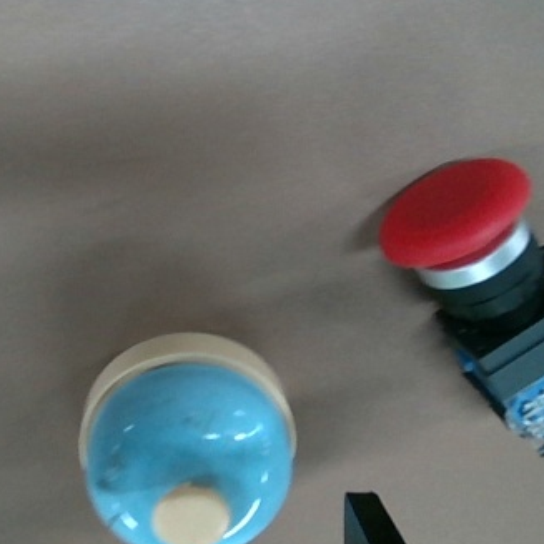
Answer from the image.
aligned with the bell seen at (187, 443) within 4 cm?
yes

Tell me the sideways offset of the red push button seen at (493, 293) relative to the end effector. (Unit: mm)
81 mm right

